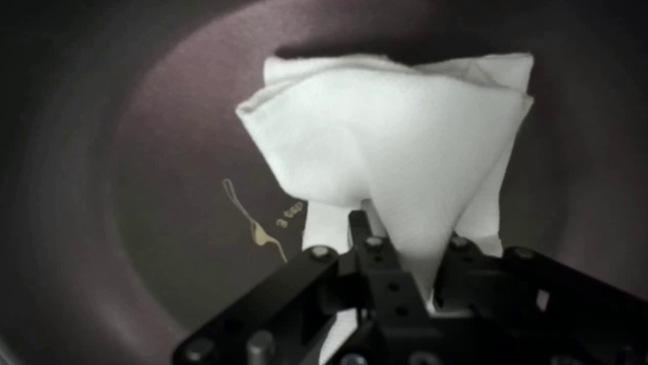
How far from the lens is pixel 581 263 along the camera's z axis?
0.610 feet

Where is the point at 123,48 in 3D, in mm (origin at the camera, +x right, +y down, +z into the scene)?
(-85, -57, 159)

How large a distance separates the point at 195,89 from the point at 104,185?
7.2 centimetres

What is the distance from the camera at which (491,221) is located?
0.172m

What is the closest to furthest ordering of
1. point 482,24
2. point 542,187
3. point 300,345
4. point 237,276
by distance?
1. point 300,345
2. point 482,24
3. point 542,187
4. point 237,276

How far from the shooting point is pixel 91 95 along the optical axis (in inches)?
6.62

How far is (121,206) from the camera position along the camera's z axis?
0.648 ft

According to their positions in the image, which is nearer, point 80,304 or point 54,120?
point 54,120

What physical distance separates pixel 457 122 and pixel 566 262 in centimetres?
10.9

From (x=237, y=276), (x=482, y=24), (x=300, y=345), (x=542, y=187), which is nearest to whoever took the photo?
(x=300, y=345)

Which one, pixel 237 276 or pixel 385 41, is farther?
pixel 237 276

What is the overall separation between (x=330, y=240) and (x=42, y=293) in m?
0.148

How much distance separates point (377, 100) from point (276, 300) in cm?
8.4

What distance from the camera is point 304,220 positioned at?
19.7 centimetres

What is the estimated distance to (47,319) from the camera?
190 millimetres

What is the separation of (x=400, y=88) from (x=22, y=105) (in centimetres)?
15.2

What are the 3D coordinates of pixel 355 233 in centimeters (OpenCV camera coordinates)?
(1.2, 1.9, 14.0)

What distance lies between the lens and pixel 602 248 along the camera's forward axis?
0.179 meters

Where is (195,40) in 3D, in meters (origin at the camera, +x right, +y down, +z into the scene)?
(-0.055, -0.061, 0.161)

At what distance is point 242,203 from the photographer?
0.194 m

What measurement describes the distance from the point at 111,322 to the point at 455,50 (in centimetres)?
23.1

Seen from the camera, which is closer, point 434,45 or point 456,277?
point 456,277

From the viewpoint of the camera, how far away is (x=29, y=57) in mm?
144
